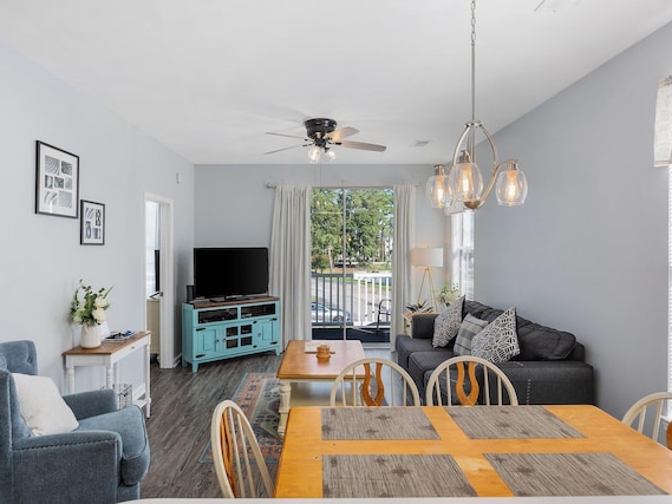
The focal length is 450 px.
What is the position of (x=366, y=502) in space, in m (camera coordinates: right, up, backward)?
(0.05, -0.40, -0.72)

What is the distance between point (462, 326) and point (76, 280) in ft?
10.5

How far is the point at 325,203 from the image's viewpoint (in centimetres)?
636

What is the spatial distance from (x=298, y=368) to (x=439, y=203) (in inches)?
81.2

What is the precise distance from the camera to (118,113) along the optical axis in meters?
3.81

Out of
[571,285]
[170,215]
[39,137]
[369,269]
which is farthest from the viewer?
[369,269]

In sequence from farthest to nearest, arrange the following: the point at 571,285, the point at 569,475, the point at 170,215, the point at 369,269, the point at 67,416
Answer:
the point at 369,269 → the point at 170,215 → the point at 571,285 → the point at 67,416 → the point at 569,475

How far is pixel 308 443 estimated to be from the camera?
157 cm

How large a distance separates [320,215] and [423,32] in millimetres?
4066

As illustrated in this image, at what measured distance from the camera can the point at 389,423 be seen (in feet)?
5.78

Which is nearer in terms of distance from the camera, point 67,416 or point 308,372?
point 67,416

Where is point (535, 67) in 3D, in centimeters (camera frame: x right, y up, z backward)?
(128, 119, -292)

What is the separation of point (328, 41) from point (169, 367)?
13.8 feet

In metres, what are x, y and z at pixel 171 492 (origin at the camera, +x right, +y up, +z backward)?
(-0.95, -1.40, -2.58)

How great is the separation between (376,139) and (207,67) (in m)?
2.34

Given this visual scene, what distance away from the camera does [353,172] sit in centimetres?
627

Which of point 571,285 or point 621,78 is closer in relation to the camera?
point 621,78

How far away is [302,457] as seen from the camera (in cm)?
146

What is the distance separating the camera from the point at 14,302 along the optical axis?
2.53 meters

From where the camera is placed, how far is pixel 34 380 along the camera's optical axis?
7.57 feet

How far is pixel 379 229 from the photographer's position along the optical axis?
21.0ft

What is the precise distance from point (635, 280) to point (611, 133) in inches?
37.3

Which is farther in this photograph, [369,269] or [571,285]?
[369,269]
